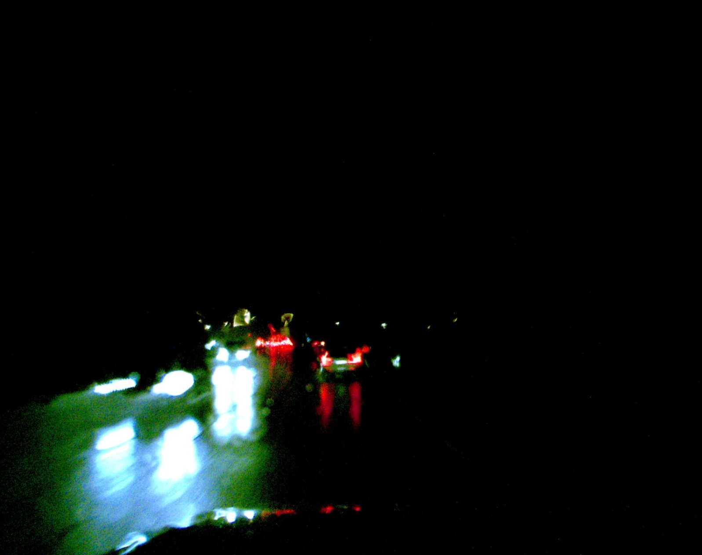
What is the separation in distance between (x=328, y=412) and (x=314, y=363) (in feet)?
7.02

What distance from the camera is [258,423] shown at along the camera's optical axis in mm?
8164

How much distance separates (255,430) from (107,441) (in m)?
2.39

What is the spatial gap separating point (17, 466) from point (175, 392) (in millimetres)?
5275

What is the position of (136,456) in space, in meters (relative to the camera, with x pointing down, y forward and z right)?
(2.48, 5.69, -3.06)

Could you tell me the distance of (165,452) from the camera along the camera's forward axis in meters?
5.98

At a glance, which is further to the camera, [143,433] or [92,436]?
[143,433]

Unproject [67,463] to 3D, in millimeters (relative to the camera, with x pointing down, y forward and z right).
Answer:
(2448, 5390, -3835)

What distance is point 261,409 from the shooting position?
10129 millimetres

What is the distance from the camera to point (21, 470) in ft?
17.2

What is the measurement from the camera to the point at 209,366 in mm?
12219

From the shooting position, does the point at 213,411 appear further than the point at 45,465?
Yes

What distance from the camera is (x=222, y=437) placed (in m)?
6.78

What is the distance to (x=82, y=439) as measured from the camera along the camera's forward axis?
6.81m

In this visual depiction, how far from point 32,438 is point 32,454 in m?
1.71

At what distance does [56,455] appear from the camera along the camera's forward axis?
5.81m

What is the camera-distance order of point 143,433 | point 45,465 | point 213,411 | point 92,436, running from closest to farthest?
point 45,465
point 92,436
point 213,411
point 143,433

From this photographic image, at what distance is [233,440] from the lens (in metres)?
6.49

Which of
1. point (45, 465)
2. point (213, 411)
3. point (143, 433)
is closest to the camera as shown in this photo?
point (45, 465)

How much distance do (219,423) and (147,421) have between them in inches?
139

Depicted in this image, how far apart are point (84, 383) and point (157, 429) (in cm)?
794

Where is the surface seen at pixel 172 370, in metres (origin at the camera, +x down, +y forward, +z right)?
(2.39, 10.81, -4.69)
